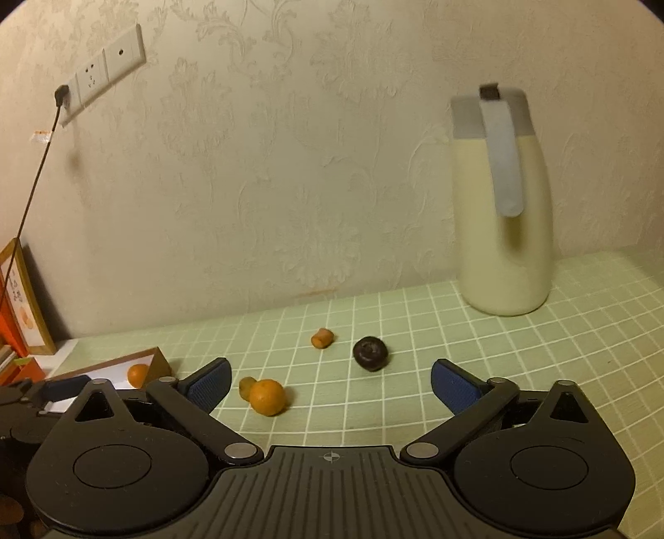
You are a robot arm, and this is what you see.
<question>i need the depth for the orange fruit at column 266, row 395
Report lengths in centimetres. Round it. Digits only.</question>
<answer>30</answer>
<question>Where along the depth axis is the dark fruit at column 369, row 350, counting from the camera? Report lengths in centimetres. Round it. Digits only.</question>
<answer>33</answer>
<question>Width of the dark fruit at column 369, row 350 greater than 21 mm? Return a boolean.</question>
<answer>True</answer>
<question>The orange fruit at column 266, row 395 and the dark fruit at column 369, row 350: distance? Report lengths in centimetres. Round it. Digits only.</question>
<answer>12</answer>
